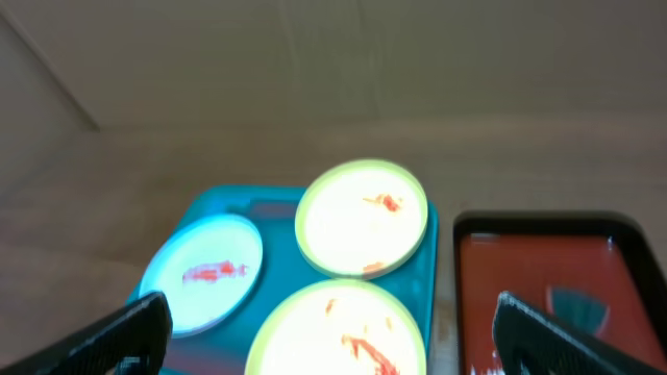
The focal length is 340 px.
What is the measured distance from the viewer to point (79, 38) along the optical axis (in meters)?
0.76

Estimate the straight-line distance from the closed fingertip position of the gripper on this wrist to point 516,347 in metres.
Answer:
0.05

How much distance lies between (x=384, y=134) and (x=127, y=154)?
62.3cm

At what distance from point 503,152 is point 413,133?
0.15 m

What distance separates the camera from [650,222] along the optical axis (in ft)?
1.28

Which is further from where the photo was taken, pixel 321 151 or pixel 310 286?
pixel 321 151

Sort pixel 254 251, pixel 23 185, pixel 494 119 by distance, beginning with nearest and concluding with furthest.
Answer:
pixel 254 251, pixel 494 119, pixel 23 185

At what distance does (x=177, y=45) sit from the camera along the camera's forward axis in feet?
2.26

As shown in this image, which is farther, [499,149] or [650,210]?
[499,149]

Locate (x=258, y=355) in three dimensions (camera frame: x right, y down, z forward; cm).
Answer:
(-7.7, 18.5, 36.6)

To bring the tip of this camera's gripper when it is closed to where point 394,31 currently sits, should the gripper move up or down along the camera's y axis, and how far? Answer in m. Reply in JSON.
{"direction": "up", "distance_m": 0.287}

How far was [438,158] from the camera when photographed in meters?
0.55

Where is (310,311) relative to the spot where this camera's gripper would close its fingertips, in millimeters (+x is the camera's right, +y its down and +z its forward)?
(-24, 117, 310)

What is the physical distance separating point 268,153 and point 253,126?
12.7 centimetres

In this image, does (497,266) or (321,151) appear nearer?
(497,266)

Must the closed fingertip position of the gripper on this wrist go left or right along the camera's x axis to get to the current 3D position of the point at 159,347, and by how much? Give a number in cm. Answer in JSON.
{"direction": "left", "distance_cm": 4.6}

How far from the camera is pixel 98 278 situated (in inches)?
21.48

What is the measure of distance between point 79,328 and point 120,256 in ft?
0.40

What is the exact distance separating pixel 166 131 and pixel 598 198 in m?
0.89

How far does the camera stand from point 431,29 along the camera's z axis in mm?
532

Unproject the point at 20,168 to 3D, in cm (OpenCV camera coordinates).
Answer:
(-78.6, -4.5, 85.0)

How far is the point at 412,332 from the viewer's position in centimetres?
35.1

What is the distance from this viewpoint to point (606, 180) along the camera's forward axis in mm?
445

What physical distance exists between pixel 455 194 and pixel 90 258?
62.1 centimetres

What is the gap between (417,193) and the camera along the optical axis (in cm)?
46.8

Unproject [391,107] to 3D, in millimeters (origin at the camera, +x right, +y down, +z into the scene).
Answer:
(118, -150, 650)

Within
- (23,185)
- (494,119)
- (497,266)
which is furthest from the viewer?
(23,185)
